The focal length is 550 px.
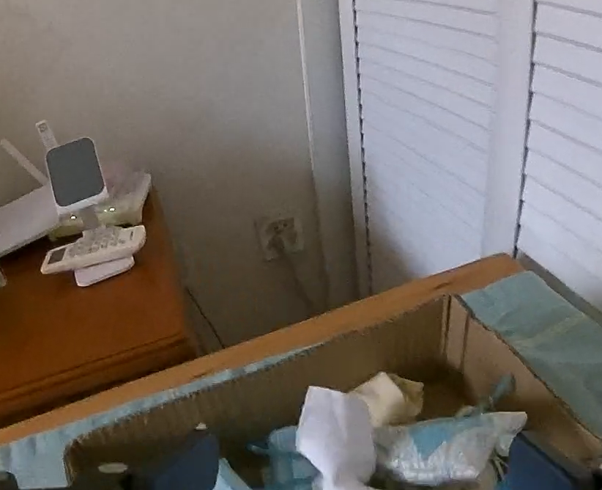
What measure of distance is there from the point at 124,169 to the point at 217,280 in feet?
0.937

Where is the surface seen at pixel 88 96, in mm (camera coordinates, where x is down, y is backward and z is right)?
(-229, -766, -323)

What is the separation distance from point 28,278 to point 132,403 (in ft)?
1.218

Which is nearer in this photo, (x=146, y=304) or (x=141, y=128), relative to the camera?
(x=146, y=304)

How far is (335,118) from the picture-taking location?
2.950ft

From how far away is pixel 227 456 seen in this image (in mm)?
282

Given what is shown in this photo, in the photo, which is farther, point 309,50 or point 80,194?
point 309,50

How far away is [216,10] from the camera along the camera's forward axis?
776 millimetres

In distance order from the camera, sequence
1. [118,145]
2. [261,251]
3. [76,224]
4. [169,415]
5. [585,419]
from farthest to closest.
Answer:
[261,251] > [118,145] > [76,224] > [585,419] > [169,415]

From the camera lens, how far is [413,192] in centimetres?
74.0

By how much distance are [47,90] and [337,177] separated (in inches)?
20.00

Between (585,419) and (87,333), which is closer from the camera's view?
(585,419)

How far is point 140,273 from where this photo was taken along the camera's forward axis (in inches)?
24.15

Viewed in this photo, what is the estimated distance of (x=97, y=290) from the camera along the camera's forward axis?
0.593m

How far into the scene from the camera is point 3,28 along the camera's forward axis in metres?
0.670

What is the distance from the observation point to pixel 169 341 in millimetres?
510

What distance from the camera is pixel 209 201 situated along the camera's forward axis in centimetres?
91.6

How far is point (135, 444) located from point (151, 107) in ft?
2.143

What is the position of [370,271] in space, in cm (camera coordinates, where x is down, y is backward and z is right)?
(4.8, -99.0, 12.6)

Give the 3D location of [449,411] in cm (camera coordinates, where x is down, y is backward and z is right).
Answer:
(9.8, -30.6, 8.8)

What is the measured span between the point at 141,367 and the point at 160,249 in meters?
0.194

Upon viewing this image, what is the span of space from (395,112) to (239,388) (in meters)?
0.550

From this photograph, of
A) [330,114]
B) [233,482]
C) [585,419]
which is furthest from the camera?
[330,114]
